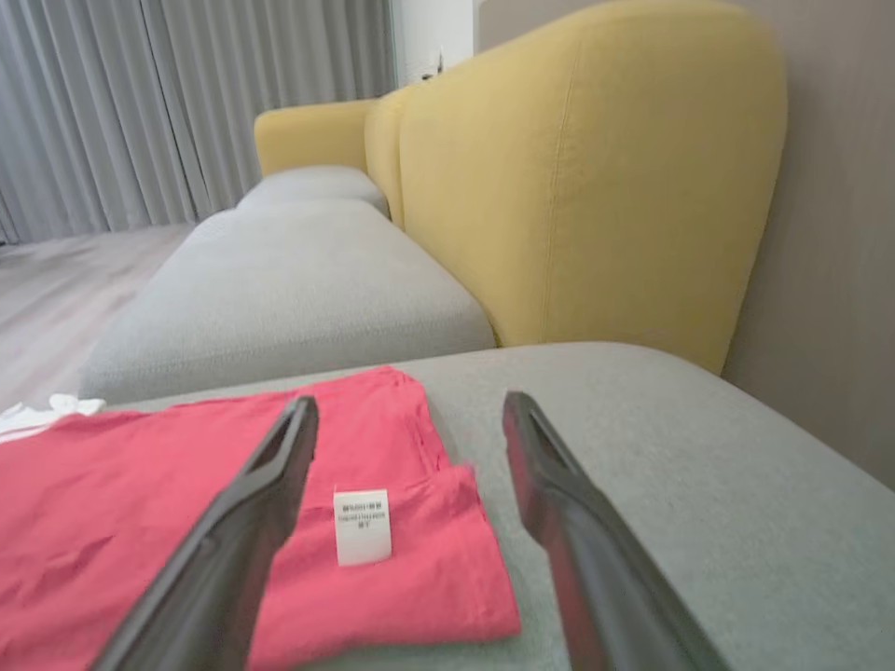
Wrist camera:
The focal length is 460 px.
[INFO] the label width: 0.026 meters
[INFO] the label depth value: 0.214 meters
